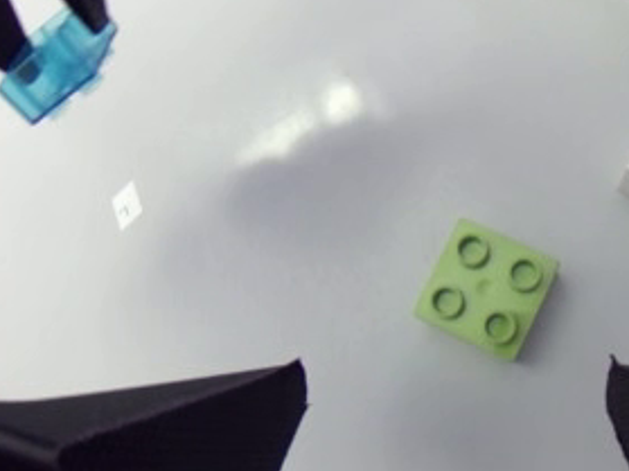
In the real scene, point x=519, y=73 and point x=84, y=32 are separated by 15 cm, point to point.
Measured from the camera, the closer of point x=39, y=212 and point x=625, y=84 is point x=625, y=84.
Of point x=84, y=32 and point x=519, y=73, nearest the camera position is point x=84, y=32.
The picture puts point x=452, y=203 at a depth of 16 cm.
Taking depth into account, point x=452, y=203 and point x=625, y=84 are 8 cm apart.
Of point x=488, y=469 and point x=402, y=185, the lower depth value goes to point x=488, y=469.
